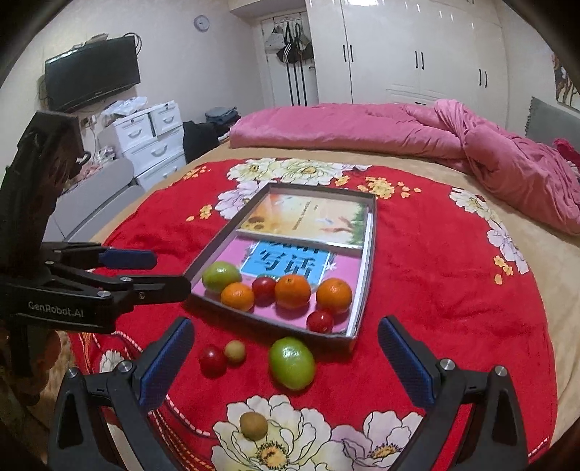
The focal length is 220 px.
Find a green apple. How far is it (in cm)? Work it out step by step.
Location: (220, 276)
Endpoints: (203, 285), (236, 267)
Size in pixels = sqrt((236 - 203)**2 + (285 - 267)**2) = 38 px
Real size ~ 4.8 cm
Distance from the camera = focal length * real size / size in pixels = 220 * 4.8 / 38 = 27.8 cm
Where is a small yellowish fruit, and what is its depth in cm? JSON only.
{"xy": [235, 350], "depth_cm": 21.6}
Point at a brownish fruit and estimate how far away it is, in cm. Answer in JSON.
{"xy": [253, 426], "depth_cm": 15.2}
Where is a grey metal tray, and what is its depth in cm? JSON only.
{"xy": [367, 264], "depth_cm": 28.0}
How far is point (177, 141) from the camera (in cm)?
136.9
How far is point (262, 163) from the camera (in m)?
0.596
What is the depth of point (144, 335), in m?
0.238
